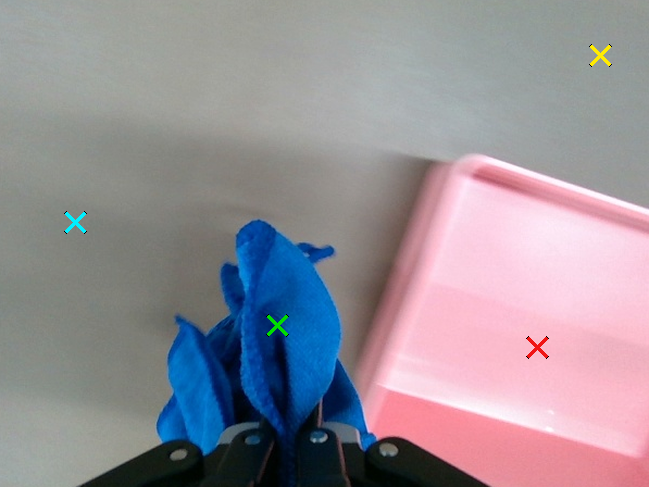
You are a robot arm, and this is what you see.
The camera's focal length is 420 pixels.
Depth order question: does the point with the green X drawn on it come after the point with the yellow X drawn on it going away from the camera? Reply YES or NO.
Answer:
NO
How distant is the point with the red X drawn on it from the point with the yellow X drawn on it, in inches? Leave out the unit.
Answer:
10.0
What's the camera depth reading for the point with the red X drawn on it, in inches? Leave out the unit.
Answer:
15.4
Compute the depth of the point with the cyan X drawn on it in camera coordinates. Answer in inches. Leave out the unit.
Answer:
14.8
